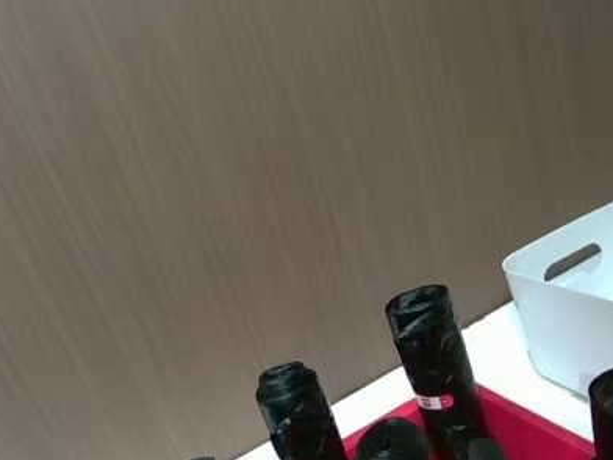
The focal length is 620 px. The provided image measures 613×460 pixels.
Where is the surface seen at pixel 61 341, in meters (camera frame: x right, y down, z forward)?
(-0.206, 0.094, 0.516)

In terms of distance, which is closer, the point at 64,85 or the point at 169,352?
the point at 64,85

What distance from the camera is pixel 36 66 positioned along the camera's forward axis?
48.4 centimetres

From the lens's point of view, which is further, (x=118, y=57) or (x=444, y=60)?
(x=444, y=60)

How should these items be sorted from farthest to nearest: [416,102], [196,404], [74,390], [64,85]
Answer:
[416,102] → [196,404] → [74,390] → [64,85]

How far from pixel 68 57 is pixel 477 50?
41.1 cm

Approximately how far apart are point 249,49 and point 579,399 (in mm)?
424

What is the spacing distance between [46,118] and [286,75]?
0.210 metres

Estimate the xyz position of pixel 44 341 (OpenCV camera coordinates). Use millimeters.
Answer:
(-218, 93, 510)

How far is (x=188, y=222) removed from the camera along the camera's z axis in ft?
1.807

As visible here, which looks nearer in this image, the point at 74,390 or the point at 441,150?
the point at 74,390

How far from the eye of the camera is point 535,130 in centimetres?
71.5

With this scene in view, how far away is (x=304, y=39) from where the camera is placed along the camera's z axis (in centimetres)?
57.6

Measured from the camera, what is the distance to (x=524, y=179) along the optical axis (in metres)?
0.719

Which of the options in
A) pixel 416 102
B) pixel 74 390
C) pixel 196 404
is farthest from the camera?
pixel 416 102

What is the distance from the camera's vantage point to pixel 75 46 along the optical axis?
494 millimetres

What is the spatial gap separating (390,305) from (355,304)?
20.9 cm

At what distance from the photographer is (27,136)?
487 mm

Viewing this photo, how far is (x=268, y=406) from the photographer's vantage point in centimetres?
38.0

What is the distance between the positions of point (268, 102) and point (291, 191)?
85 mm

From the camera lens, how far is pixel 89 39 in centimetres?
49.8

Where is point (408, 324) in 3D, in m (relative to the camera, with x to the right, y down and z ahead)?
(0.069, 0.064, 0.412)

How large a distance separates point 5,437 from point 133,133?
275 millimetres
